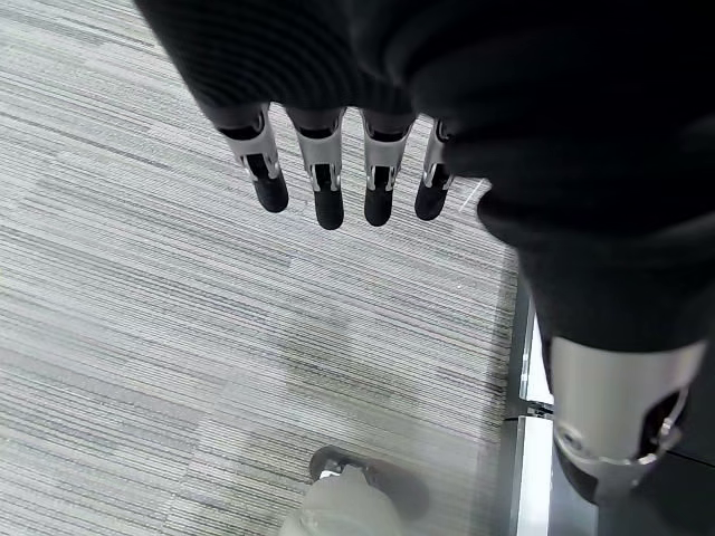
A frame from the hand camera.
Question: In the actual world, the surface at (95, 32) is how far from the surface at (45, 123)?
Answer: 25.0cm

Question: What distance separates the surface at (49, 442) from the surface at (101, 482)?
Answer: 9.3cm

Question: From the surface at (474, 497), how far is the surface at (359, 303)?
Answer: 35.0cm

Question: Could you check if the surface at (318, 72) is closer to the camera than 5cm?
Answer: No

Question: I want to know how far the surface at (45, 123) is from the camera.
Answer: 64.8cm

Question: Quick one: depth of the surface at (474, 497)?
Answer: 53.3cm

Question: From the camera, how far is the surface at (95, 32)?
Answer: 73.4cm

